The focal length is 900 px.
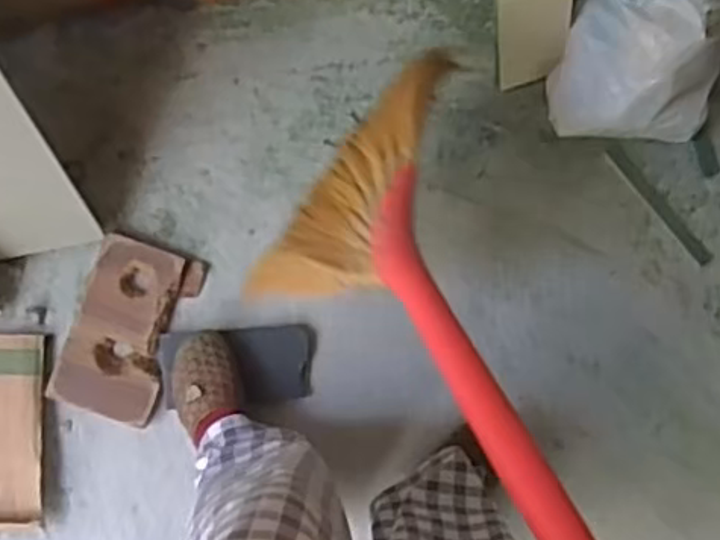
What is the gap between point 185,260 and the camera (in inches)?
46.87

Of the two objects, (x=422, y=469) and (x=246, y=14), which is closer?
(x=422, y=469)

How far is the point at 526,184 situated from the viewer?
117.1 centimetres

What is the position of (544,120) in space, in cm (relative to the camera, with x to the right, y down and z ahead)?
(24.2, -19.6, 116.0)

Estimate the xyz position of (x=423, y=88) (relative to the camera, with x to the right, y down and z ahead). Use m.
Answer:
(0.067, -0.188, 0.935)

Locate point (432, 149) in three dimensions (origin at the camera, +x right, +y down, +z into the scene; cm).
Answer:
(9.5, -15.7, 116.7)

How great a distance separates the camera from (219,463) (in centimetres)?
103.4

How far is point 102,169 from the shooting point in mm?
1212

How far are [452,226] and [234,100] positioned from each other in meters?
0.33

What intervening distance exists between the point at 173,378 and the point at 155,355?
0.04 m

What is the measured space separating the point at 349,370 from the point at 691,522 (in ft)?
1.67

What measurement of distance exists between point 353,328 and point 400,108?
371 mm

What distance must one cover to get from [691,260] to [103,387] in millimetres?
782

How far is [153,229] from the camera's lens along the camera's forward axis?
119.7 cm

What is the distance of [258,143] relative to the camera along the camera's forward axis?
1.20 meters

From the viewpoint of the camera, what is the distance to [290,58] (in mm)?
1208

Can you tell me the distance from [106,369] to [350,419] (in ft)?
1.03

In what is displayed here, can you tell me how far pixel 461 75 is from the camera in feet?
3.81

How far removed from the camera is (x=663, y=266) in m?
1.16
